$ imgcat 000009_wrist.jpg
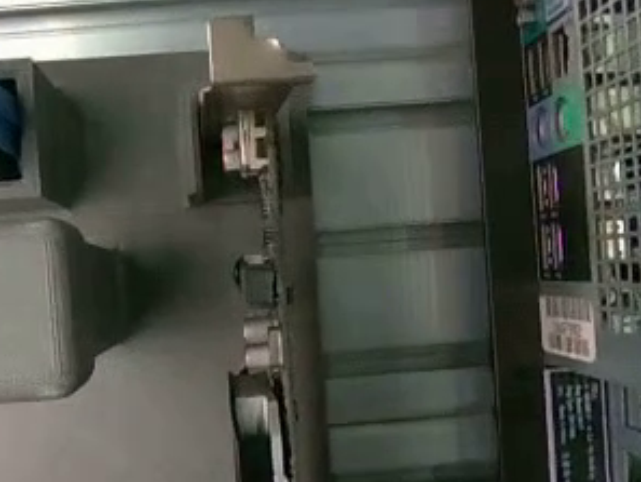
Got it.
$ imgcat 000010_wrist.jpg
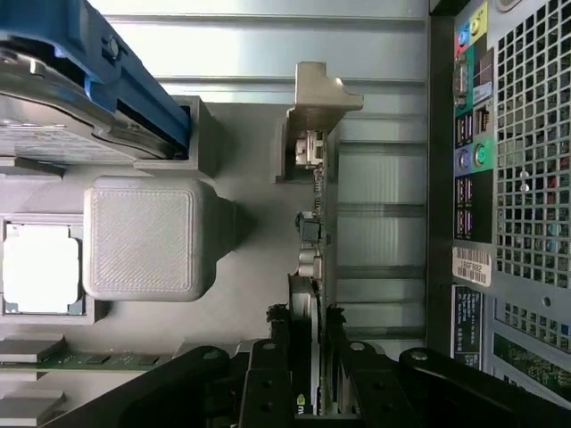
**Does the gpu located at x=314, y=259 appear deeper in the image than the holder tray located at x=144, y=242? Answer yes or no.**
yes

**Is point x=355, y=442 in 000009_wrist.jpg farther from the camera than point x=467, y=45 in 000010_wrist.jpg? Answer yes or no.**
yes

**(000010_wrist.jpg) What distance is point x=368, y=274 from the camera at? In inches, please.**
8.9 inches

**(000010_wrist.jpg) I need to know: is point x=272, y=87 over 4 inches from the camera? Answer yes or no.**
yes

